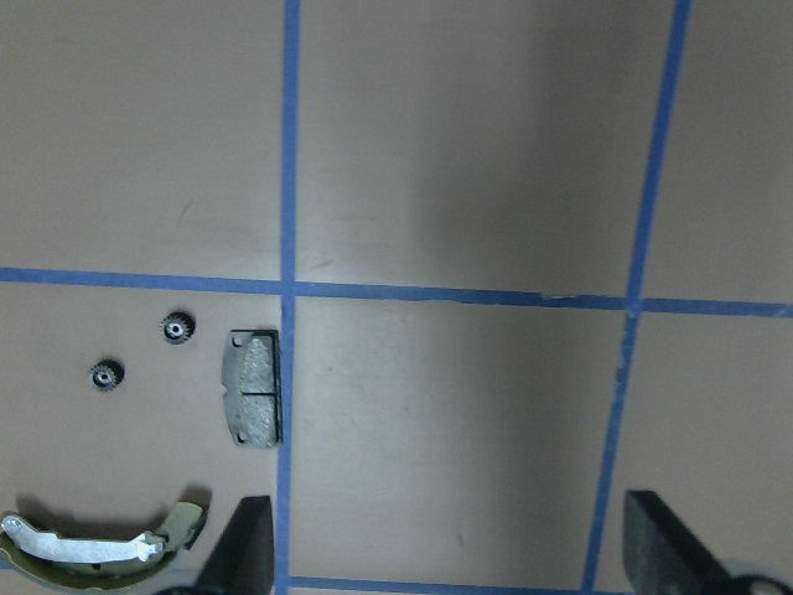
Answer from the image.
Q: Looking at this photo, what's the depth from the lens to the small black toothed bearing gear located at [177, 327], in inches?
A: 15.8 in.
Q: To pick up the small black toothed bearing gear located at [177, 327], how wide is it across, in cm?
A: 2.2 cm.
